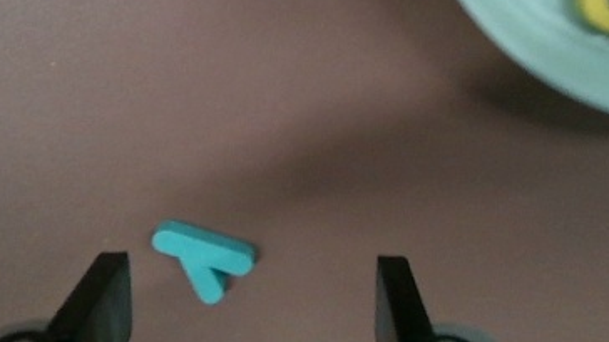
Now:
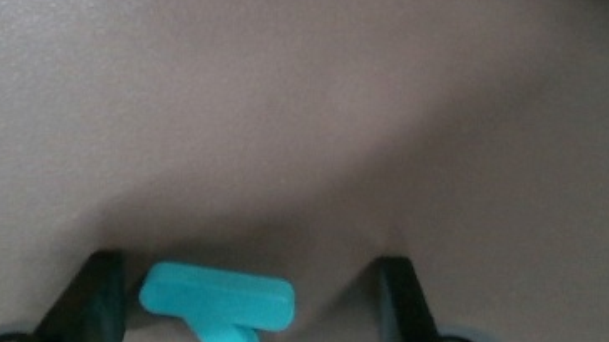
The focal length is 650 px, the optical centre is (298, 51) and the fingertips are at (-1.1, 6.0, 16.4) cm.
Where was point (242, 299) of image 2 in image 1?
[219, 252]
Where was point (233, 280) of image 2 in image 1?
[214, 239]
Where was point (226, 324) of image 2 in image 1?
[205, 267]
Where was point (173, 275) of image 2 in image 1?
[174, 230]
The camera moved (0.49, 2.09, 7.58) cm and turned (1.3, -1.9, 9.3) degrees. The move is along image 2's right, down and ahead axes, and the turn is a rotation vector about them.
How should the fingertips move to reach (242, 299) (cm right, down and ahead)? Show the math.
Same point in image 1: (219, 252)
Lens distortion: small
Corrected for the turn = (219, 252) rotated by (-1.3, 1.9, -9.3) degrees = (275, 276)
Parallax in x = 275 − 242 = 33 px
Pixels from centre = 275 − 298 = -23 px
Depth = (focal length × move right − pixels from centre × move ahead) / parallax = (650 × 0.49 − (-23) × 7.58) / 33 = (318.5 − (-174.34)) / 33 = 492.84 / 33 = 14.9 cm
Right of the camera = (x − centre x) × depth / focal length = (242 − 298) × 14.9 / 650 = -1.3 cm
Down from the camera = (y − centre y) × depth / focal length = (299 − 51) × 14.9 / 650 = 5.7 cm
From the fingertips = (right, down, depth) − fingertips = (-1.3, 5.7, 14.9) − (-1.1, 6.0, 16.4) = (-0.2, -0.3, -1.5) cm
Between the fingers? yes
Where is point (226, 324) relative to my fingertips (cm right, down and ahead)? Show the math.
Same point in image 1: (205, 267)
Lens distortion: small
Corrected for the turn = (205, 267) rotated by (-1.3, 1.9, -9.3) degrees = (264, 293)
Parallax in x = 264 − 226 = 38 px
Pixels from centre = 264 − 298 = -34 px
Depth = (focal length × move right − pixels from centre × move ahead) / parallax = (650 × 0.49 − (-34) × 7.58) / 38 = (318.5 − (-257.72)) / 38 = 576.22 / 38 = 15.2 cm
Right of the camera = (x − centre x) × depth / focal length = (226 − 298) × 15.2 / 650 = -1.7 cm
Down from the camera = (y − centre y) × depth / focal length = (324 − 51) × 15.2 / 650 = 6.4 cm
From the fingertips = (right, down, depth) − fingertips = (-1.7, 6.4, 15.2) − (-1.1, 6.0, 16.4) = (-0.6, 0.4, -1.2) cm
Between the fingers? yes
